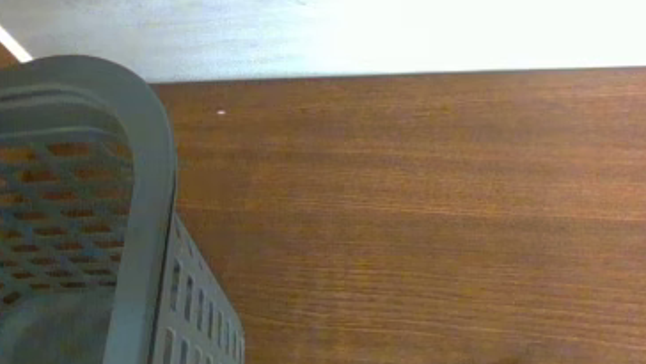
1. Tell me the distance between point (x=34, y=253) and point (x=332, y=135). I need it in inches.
11 in.
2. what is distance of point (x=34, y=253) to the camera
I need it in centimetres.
44 cm.
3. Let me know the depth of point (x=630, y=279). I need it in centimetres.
45 cm.
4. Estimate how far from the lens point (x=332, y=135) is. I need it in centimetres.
56 cm.
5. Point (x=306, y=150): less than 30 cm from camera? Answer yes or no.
No.
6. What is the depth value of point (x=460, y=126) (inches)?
21 in.
